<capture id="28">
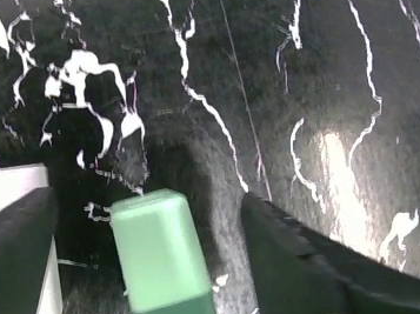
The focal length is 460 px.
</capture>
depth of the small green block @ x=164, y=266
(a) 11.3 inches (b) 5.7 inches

(b)

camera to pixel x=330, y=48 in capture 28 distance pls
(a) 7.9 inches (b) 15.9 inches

(a)

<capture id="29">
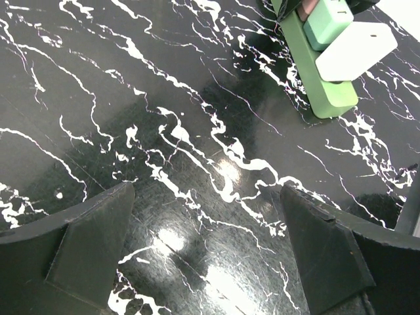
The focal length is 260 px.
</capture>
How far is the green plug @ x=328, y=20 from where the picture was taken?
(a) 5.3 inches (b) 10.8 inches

(b)

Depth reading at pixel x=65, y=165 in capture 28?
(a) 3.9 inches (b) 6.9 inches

(b)

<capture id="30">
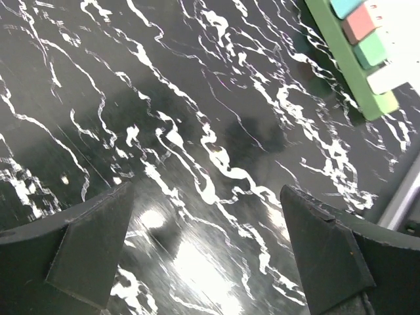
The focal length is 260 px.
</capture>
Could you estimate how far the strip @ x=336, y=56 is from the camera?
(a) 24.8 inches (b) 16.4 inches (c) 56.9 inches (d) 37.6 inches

(b)

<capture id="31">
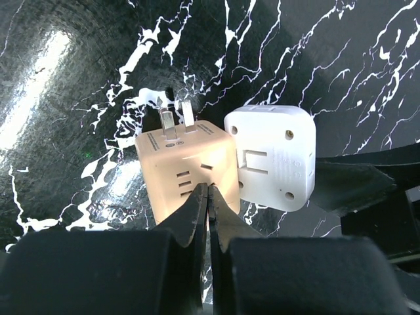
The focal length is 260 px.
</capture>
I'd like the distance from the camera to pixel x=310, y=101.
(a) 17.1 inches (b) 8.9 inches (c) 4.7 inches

(b)

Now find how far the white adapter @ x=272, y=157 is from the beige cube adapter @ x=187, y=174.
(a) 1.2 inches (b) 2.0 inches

(b)

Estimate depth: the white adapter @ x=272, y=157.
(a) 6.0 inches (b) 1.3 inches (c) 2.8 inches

(a)

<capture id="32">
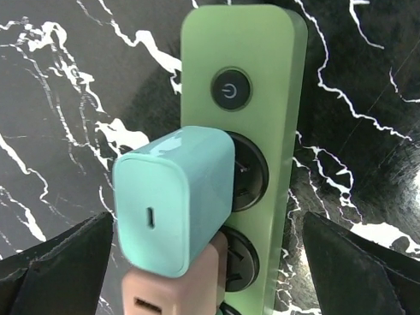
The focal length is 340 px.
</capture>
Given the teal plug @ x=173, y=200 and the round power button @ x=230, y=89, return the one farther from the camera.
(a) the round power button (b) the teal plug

(a)

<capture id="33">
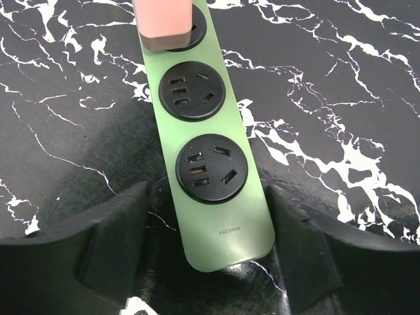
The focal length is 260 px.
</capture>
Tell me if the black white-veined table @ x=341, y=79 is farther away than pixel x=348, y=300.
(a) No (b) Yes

(b)

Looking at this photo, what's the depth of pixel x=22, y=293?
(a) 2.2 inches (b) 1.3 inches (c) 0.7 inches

(a)

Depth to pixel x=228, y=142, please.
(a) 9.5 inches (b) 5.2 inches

(b)

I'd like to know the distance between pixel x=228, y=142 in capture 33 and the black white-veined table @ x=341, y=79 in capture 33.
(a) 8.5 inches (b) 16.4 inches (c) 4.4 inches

(c)

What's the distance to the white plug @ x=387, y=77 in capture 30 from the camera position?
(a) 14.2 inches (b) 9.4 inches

(a)

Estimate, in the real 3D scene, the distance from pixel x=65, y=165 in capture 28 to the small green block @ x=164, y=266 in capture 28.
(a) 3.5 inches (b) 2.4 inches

(b)

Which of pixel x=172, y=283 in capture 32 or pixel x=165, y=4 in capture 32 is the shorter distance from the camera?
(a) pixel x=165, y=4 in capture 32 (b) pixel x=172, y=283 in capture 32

(b)

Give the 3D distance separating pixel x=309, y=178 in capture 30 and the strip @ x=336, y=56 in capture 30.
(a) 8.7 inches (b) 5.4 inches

(a)

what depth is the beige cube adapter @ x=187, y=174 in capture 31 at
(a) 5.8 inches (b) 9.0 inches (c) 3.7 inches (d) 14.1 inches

(a)

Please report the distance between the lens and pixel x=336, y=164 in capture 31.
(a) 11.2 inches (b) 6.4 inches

(b)

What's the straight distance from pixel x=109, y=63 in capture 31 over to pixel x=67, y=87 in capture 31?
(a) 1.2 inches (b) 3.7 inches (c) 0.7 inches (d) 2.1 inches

(a)

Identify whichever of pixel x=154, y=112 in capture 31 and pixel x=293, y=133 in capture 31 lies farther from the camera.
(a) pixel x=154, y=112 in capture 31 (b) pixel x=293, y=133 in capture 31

(a)

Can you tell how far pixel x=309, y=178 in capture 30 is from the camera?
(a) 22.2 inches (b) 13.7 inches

(b)

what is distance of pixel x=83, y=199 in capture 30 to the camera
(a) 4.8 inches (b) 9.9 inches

(b)

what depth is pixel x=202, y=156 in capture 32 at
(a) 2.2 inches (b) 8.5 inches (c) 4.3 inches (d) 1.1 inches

(c)

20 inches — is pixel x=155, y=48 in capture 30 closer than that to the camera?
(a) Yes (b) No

(a)

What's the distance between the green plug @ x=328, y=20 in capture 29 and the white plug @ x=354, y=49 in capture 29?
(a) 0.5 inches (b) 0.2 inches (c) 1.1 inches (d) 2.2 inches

(d)

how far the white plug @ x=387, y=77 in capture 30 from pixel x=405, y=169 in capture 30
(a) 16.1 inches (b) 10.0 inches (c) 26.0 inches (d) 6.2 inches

(d)

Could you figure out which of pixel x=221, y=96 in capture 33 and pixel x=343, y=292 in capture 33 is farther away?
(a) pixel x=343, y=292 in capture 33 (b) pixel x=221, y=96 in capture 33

(b)

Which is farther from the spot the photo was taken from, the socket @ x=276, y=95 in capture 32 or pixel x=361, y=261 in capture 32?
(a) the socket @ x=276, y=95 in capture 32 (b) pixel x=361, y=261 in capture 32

(a)

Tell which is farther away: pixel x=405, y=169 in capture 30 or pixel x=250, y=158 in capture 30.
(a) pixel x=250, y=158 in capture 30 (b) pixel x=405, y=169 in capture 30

(b)

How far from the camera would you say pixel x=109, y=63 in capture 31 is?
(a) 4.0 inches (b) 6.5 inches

(b)

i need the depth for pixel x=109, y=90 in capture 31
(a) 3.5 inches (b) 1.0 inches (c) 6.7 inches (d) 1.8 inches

(c)

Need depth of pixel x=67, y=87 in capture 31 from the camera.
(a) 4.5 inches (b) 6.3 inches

(b)

